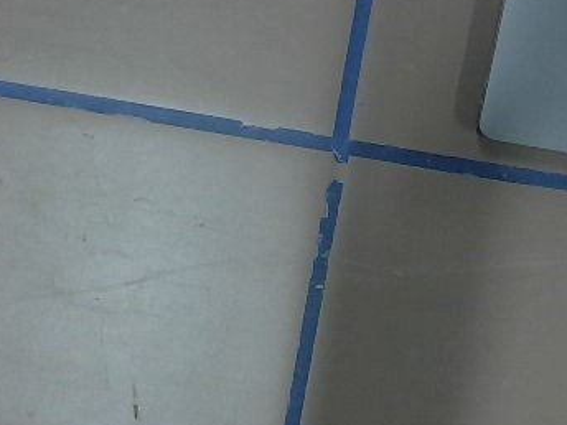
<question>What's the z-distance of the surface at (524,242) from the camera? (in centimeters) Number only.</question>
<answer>48.5</answer>
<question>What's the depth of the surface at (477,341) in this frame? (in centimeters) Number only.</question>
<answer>49.5</answer>
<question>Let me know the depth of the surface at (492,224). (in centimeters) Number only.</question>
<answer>48.3</answer>
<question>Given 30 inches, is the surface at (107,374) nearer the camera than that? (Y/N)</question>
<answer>Y</answer>
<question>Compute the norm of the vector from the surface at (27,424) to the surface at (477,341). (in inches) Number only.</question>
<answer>11.8</answer>
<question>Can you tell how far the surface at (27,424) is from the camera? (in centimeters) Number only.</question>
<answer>51.1</answer>
